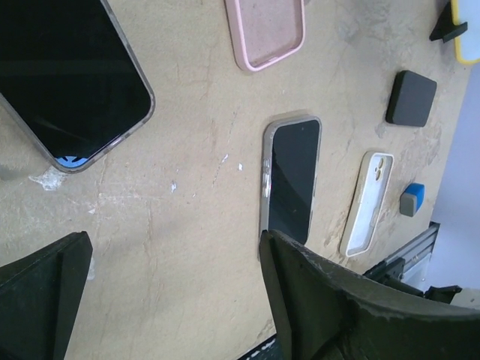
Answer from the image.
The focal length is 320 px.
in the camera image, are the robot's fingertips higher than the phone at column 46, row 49 No.
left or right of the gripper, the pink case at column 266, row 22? Right.
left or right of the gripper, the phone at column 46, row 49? Left.
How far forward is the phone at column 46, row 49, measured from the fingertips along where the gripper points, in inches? 3.0 inches.
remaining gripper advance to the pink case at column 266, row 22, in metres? 0.184 metres.
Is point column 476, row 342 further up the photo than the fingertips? No.
